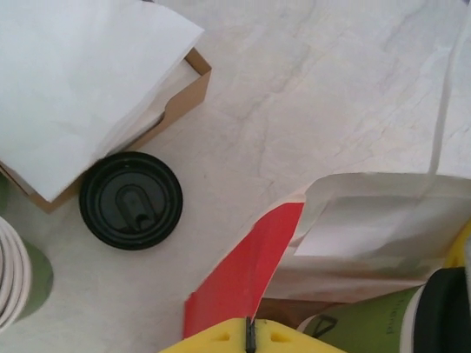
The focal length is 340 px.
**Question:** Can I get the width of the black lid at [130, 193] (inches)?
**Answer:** Roughly 4 inches.

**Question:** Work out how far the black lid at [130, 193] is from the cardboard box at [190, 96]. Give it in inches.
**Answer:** Roughly 5 inches.

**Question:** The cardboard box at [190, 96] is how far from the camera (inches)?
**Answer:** Roughly 14 inches.

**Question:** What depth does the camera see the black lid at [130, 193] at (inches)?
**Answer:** Roughly 13 inches.

